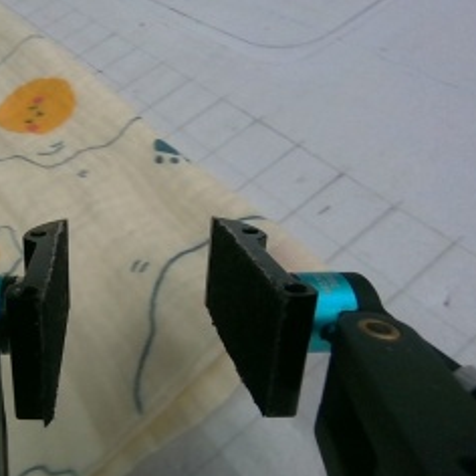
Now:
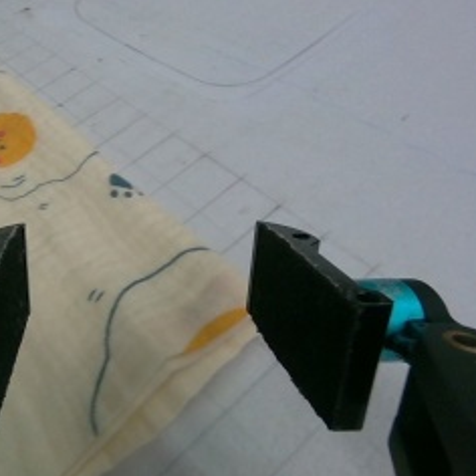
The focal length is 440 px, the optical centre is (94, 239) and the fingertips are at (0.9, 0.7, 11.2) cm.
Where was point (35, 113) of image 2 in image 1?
[74, 78]
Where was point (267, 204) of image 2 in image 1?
[328, 172]
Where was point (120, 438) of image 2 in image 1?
[166, 418]
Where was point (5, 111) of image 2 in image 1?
[42, 77]
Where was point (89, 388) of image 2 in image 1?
[133, 363]
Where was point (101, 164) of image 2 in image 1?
[145, 129]
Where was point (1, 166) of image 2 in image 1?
[38, 133]
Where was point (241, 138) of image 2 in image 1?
[297, 102]
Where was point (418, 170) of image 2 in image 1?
out of view
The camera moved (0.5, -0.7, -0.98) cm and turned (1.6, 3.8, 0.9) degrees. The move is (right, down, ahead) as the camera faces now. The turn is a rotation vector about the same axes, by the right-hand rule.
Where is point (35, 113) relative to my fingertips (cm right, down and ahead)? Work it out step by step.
Same point in image 1: (74, 78)
Lens distortion: small
With the camera's turn undone = (74, 78) rotated by (-1.6, -3.8, -0.9) degrees = (43, 92)
Disparity in y = 92 − 113 = -21 px
Pixels from centre = 92 − 239 = -147 px
Depth = (focal length × move down − pixels from centre × move ahead) / disparity = (440 × (-0.7) − (-147) × (-0.98)) / (-21) = (-308 − 144.06) / (-21) = -452.06 / (-21) = 21.5 cm
Right of the camera = (x − centre x) × depth / focal length = (35 − 94) × 21.5 / 440 = -2.9 cm
Down from the camera = (y − centre y) × depth / focal length = (113 − 239) × 21.5 / 440 = -6.2 cm
From the fingertips = (right, down, depth) − fingertips = (-2.9, -6.2, 21.5) − (0.9, 0.7, 11.2) = (-3.8, -6.9, 10.3) cm
Would the fingertips close on that exact spot? no
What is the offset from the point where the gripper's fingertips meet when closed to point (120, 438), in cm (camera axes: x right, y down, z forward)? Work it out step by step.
Same point in image 1: (166, 418)
Lens distortion: small
With the camera's turn undone = (166, 418) rotated by (-1.6, -3.8, -0.9) degrees = (140, 430)
Disparity in x = 140 − 120 = 20 px
Pixels from centre = 140 − 94 = 46 px
Depth = (focal length × move right − pixels from centre × move ahead) / disparity = (440 × 0.5 − 46 × (-0.98)) / 20 = (220 − (-45.08)) / 20 = 265.08 / 20 = 13.3 cm
Right of the camera = (x − centre x) × depth / focal length = (120 − 94) × 13.3 / 440 = 0.8 cm
Down from the camera = (y − centre y) × depth / focal length = (438 − 239) × 13.3 / 440 = 6.0 cm
From the fingertips = (right, down, depth) − fingertips = (0.8, 6.0, 13.3) − (0.9, 0.7, 11.2) = (-0.1, 5.3, 2.1) cm
Would the fingertips close on that exact spot? no
